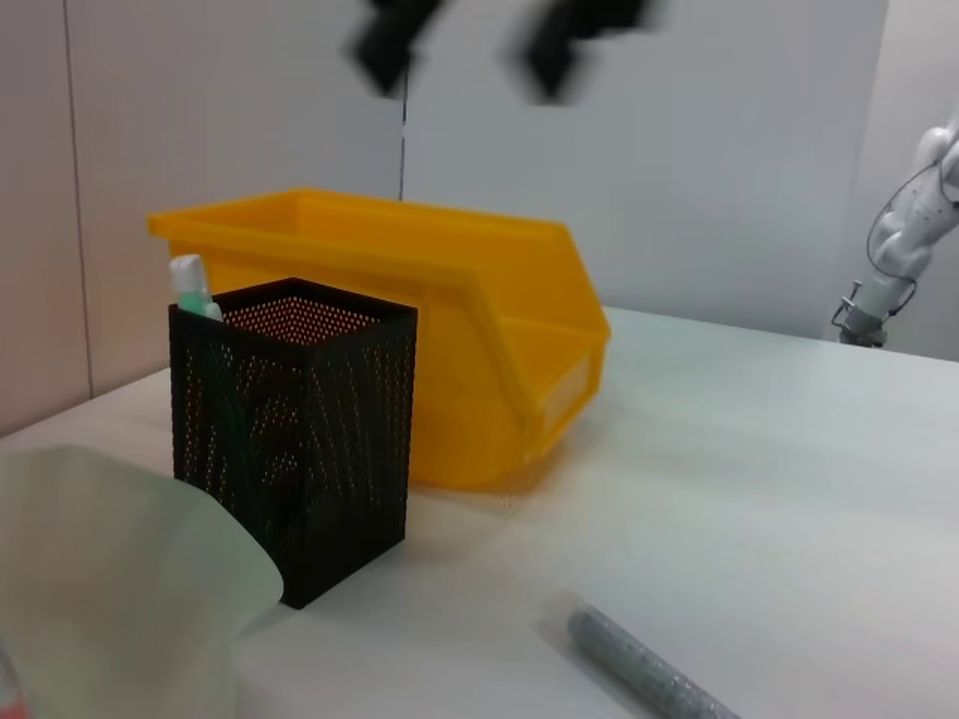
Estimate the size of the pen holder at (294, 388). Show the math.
True span ≈ 14.3 cm
Opposite edges: (292, 279), (292, 605)
Apparent span = 605 - 279 = 326 px
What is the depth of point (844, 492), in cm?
48.9
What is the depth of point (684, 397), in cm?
60.9
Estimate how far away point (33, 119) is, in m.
0.48
